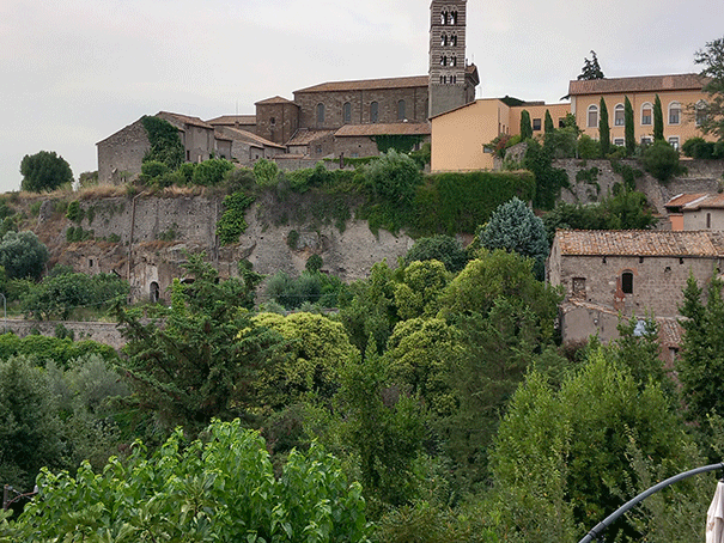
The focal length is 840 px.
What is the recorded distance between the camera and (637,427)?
48.2 ft

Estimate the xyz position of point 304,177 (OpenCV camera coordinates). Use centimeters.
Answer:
(-301, -492, 4415)

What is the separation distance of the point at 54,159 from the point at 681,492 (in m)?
50.6

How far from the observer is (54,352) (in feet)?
110

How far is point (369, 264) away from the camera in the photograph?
1697 inches

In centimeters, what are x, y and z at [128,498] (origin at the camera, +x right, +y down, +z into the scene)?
(-216, 210, 775)

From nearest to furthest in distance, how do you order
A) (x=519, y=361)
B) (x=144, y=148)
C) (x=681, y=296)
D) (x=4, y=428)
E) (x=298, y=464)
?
(x=298, y=464)
(x=4, y=428)
(x=519, y=361)
(x=681, y=296)
(x=144, y=148)

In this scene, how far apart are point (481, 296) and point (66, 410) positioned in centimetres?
1430

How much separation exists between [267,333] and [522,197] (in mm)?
26235

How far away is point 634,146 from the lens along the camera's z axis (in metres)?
45.6

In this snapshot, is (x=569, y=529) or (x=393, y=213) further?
(x=393, y=213)

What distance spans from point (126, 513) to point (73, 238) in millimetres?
42016

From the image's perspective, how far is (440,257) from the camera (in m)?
38.8

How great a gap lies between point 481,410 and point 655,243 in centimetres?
978

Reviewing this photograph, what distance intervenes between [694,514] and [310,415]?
953 cm

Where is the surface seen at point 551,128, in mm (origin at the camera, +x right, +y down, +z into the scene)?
(10393, -7872, 46914)

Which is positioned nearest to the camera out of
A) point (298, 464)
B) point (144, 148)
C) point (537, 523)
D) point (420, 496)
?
point (298, 464)

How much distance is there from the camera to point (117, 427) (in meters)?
21.6

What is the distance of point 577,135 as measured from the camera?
45.1m

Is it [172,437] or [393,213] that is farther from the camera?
[393,213]

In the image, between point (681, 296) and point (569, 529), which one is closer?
point (569, 529)

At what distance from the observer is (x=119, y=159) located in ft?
164

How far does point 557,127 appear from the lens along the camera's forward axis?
49196 millimetres
